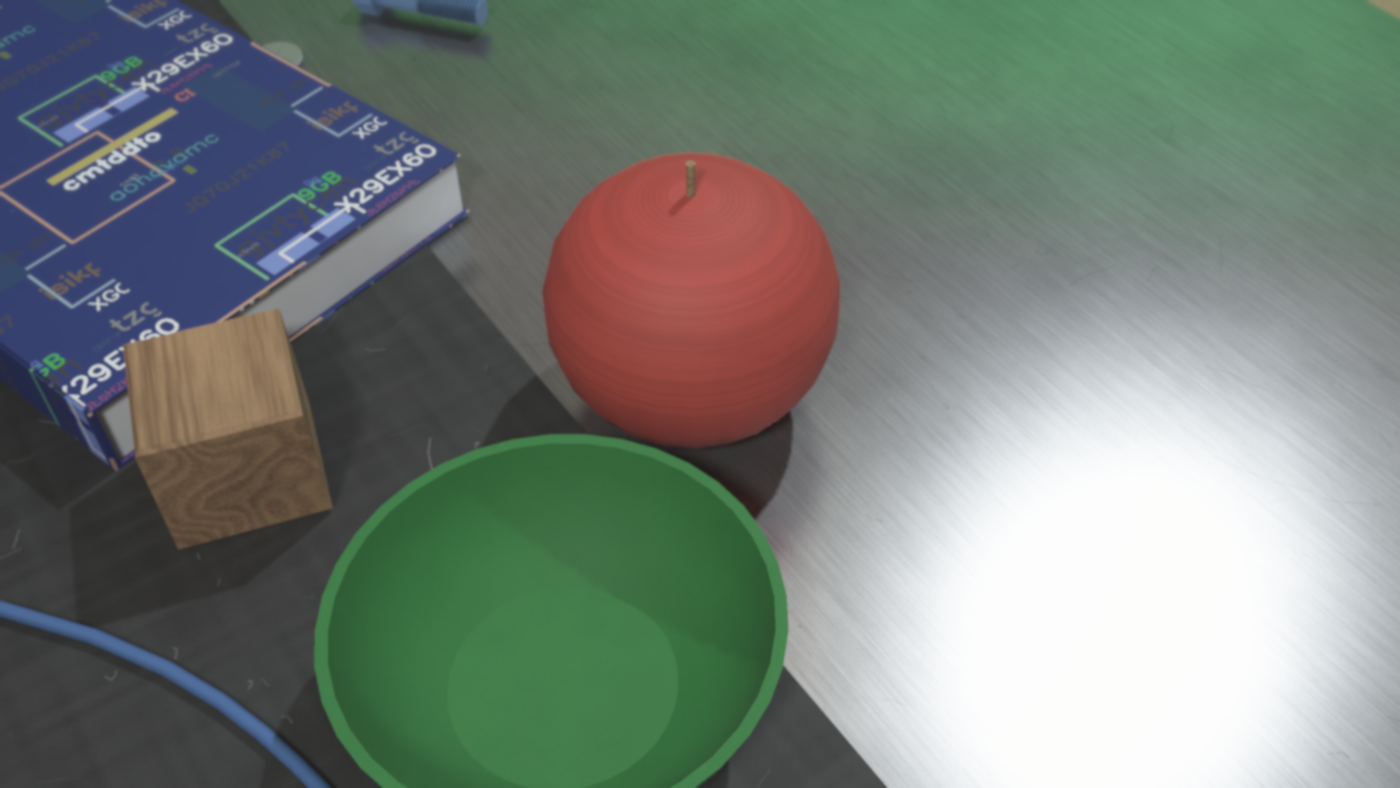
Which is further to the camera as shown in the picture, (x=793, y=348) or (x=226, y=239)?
(x=226, y=239)

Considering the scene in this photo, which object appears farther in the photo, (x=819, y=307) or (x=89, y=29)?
(x=89, y=29)

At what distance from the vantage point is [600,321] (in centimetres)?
36.0

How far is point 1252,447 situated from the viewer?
0.41m

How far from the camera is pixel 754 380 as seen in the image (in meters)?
0.36

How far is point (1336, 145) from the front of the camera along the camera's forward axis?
0.50 metres

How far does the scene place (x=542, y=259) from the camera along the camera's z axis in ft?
1.51

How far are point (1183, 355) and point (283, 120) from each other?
0.993 feet

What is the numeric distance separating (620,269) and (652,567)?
78 mm

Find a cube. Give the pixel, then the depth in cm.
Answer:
[224, 428], 35.5 cm

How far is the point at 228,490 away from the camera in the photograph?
37.0cm

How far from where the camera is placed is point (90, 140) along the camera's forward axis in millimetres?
462

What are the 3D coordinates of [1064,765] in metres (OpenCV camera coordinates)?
(0.089, 0.090, 0.339)

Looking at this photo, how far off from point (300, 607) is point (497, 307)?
12.1cm

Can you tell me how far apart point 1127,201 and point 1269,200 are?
0.05m

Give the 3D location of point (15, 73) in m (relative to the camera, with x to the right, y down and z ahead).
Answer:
(-0.239, -0.112, 0.488)

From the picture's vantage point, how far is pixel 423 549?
35.5 cm

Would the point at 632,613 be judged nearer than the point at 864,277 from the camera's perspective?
Yes
